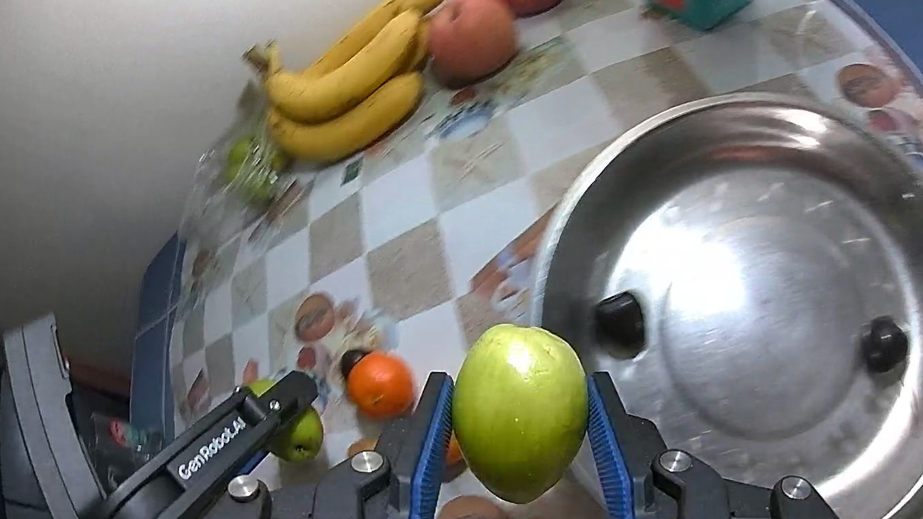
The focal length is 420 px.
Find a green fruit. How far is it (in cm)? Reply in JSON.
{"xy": [518, 393], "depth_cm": 10.0}
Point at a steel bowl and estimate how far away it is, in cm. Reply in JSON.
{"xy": [726, 262], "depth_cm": 19.6}
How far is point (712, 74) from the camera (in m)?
0.231
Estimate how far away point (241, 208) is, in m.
0.426
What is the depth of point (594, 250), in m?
0.214
